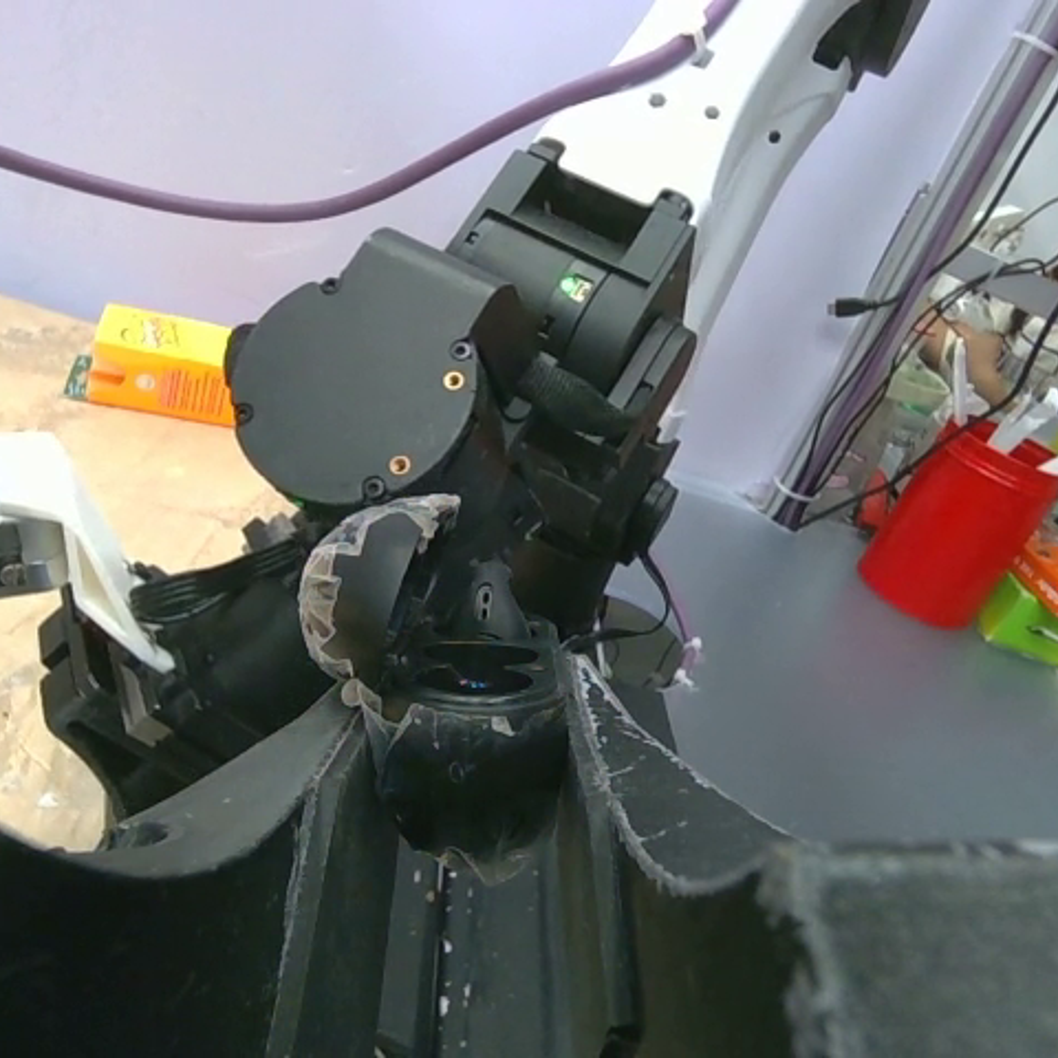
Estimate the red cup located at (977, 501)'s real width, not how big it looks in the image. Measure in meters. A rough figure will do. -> around 0.10 meters
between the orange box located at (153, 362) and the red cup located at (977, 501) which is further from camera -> the red cup
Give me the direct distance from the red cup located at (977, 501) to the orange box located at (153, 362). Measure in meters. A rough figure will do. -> around 0.62 meters
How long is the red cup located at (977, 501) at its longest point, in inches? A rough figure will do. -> around 6 inches
